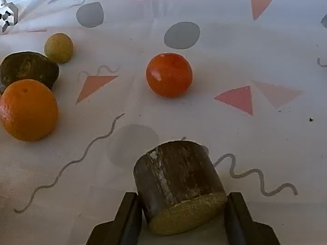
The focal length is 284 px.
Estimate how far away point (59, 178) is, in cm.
14.5
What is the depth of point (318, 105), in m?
0.16
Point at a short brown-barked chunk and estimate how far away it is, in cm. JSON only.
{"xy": [176, 181], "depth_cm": 10.5}
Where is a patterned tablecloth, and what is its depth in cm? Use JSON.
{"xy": [325, 89], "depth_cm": 17.1}
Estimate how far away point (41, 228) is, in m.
0.12
